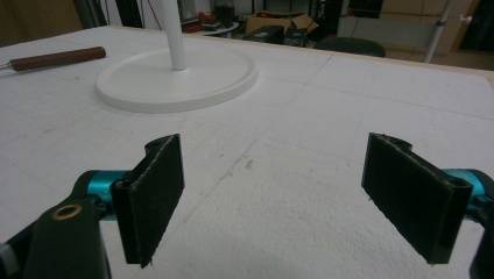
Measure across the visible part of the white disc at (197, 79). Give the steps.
Real span ≈ 19.2 cm
Endpoints: (97, 83), (255, 78)
Apparent span = sqrt((255 - 97)^2 + (83 - 78)^2) = 158 px
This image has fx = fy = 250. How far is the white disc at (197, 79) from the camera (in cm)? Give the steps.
Depth = focal length * real span / apparent span = 250 * 19.2 / 158 = 30.4 cm
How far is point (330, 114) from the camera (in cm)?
25.5
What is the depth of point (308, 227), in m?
0.15
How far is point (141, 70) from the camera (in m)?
0.34
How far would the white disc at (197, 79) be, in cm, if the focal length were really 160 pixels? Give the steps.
Depth = focal length * real span / apparent span = 160 * 19.2 / 158 = 19.4 cm
